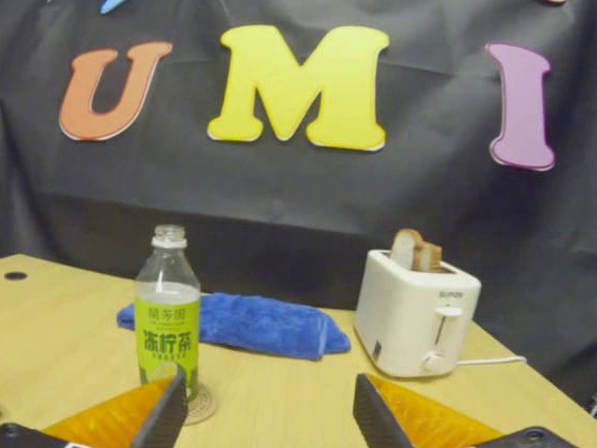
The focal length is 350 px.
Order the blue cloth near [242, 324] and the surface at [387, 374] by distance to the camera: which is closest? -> The surface at [387, 374].
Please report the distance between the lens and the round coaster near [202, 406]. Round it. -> Around 30 centimetres.
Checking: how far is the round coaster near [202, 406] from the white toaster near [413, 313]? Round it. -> Around 28 centimetres.
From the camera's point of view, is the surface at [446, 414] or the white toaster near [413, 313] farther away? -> The white toaster near [413, 313].
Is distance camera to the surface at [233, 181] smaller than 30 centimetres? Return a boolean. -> False
